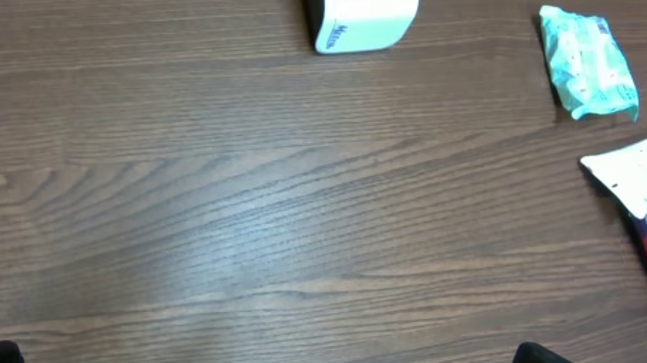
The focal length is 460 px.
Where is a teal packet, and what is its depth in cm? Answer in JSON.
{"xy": [586, 61], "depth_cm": 46.7}
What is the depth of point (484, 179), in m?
0.454
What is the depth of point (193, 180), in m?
0.403
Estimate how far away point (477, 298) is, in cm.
42.9
